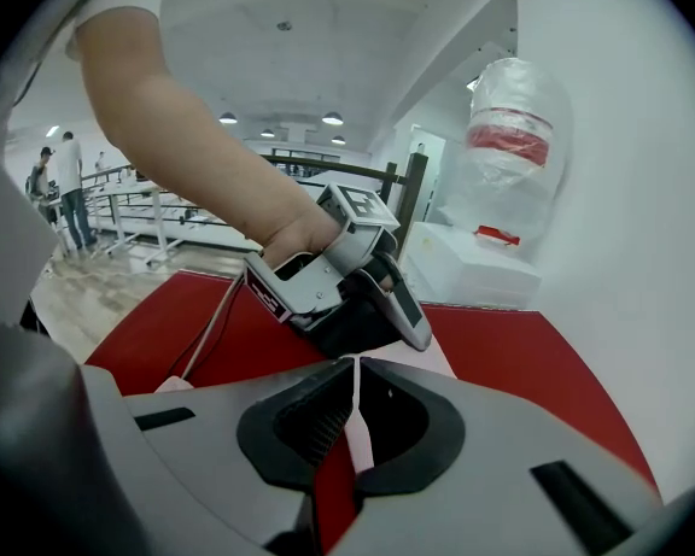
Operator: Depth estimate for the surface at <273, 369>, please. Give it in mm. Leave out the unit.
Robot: 163
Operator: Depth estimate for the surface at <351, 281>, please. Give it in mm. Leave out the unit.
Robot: 167
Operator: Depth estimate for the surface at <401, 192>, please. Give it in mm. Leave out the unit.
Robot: 1632
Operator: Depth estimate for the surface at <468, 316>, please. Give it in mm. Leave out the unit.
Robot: 278
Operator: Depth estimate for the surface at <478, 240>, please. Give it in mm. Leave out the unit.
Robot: 349
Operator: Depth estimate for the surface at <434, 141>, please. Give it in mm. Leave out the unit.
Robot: 2442
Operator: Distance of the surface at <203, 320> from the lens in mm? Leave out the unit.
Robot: 190
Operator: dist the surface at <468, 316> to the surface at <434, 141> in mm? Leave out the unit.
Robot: 3465
